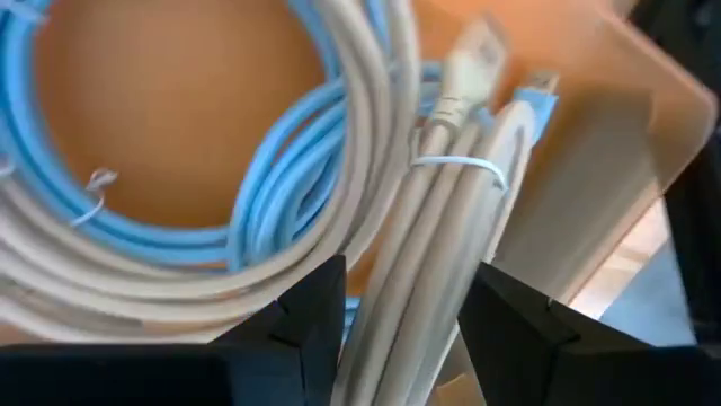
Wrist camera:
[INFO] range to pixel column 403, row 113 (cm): 12
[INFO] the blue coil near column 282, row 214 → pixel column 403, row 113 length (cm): 6
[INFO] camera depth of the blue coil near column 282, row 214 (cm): 14
